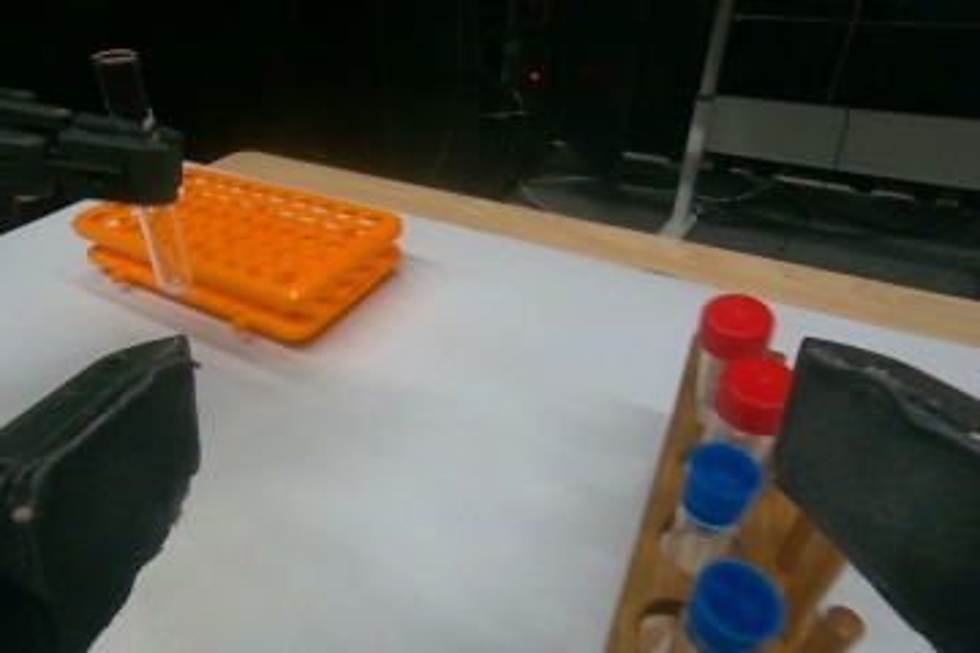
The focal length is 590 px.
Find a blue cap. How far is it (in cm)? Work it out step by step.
Position in the image: (736, 613)
Edges: (690, 605), (782, 605)
Apparent span = 782 - 690 = 92 px
Actual span ≈ 1.8 cm
Depth = focal length · actual span / apparent span = 590 · 1.8 / 92 = 11.5 cm
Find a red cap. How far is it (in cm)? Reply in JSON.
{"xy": [755, 376], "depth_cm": 15.8}
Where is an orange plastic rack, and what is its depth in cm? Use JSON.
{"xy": [289, 251], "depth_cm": 40.7}
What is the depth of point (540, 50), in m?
2.007
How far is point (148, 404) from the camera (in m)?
0.074
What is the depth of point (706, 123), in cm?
154.7
